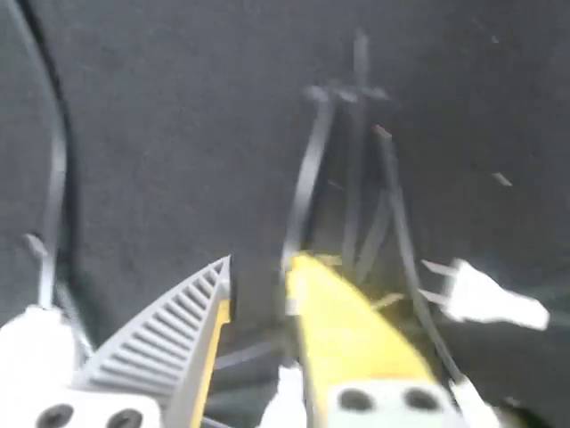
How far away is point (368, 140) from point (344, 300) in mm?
70

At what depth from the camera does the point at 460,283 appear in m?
0.17

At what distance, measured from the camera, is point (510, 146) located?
15.8 cm

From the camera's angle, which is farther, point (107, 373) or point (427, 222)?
point (427, 222)

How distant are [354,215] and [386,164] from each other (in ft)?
0.08

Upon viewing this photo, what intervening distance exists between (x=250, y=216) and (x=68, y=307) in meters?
0.09

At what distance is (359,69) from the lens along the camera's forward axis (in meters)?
0.15

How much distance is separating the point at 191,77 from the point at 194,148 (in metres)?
0.03

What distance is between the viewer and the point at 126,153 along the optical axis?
15.7 centimetres

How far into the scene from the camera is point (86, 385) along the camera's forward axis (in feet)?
0.26

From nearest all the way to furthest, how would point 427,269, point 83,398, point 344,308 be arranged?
point 83,398 → point 344,308 → point 427,269

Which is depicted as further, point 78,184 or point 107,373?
point 78,184

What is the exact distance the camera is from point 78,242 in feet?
0.55

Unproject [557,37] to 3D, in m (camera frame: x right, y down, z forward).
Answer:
(0.104, -0.063, 0.148)

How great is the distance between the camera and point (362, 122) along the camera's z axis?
6.08 inches

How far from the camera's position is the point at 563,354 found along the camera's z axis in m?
0.18

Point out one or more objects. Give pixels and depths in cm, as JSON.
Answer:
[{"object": "blurred white plug", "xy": [485, 298], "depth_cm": 17.4}]

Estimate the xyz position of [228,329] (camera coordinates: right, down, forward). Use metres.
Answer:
(-0.020, 0.053, 0.176)
